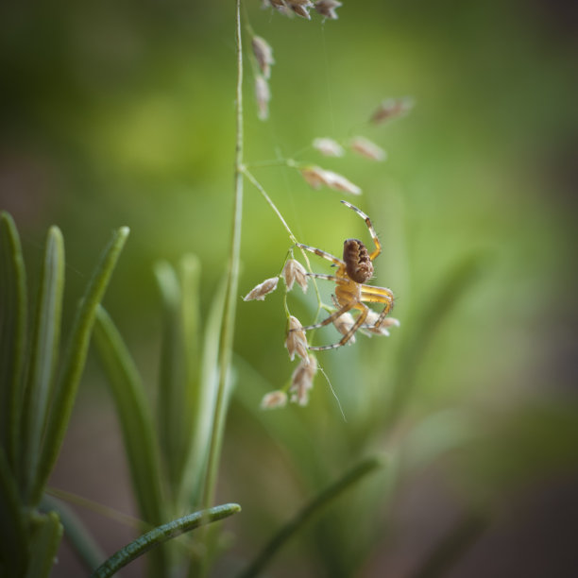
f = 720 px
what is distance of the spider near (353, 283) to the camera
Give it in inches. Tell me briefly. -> Maybe 3 inches.
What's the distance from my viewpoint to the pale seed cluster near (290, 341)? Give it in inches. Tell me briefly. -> About 3 inches.
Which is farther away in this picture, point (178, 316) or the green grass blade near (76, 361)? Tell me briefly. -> Point (178, 316) is more distant.
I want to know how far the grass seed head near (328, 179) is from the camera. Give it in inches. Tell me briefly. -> I'd estimate 3 inches.
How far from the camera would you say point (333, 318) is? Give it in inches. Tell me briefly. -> Approximately 3 inches.
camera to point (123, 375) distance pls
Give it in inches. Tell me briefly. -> It's 3 inches away.
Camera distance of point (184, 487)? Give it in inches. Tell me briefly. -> Looks like 4 inches.
